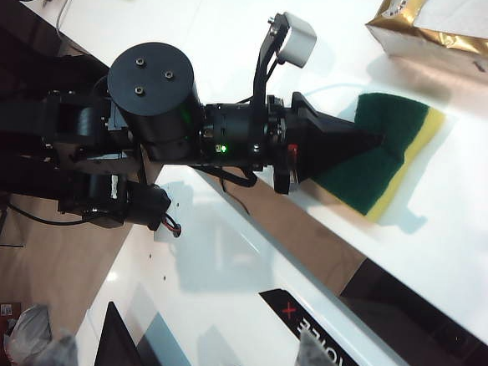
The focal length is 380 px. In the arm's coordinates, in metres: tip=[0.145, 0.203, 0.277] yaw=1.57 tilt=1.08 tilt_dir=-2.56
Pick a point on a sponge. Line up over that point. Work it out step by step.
Sponge: at (364, 181)
Spot straight below the gripper: (477, 316)
Gap right in the picture ≈ -0.058 m
Gap up in the picture ≈ 0.104 m
Picture right, in the arm's axes = (cos(yaw), sin(yaw)) = (cos(1.57), sin(1.57)) = (0.001, 1.000)
Picture up, in the arm's axes = (-sin(yaw), cos(yaw)) = (-1.000, 0.001)
Move = gap right × picture right + gap up × picture up = -0.058 × (0.001, 1.000) + 0.104 × (-1.000, 0.001) = (-0.104, -0.058) m
New position = tip + move = (0.145, 0.203) + (-0.104, -0.058) = (0.041, 0.145) m
Distance to move = √((-0.104)² + (-0.058)²) = 0.119 m
Lined up already (within 0.02 m)? 0.119 ≥ 0.02, so no
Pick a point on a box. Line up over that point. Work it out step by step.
Box: at (431, 27)
Spot straight below the gripper: (477, 316)
Gap right in the picture ≈ 0.016 m (measured parallel to the ground, though from here the point appears left of the landing spot)
Gap up in the picture ≈ 0.193 m
Picture right, in the arm's axes = (cos(yaw), sin(yaw)) = (cos(1.57), sin(1.57)) = (0.001, 1.000)
Picture up, in the arm's axes = (-sin(yaw), cos(yaw)) = (-1.000, 0.001)
Move = gap right × picture right + gap up × picture up = 0.016 × (0.001, 1.000) + 0.193 × (-1.000, 0.001) = (-0.193, 0.016) m
New position = tip + move = (0.145, 0.203) + (-0.193, 0.016) = (-0.048, 0.219) m
Distance to move = √((-0.193)² + 0.016²) = 0.194 m
Lined up already (within 0.02 m)? 0.194 ≥ 0.02, so no
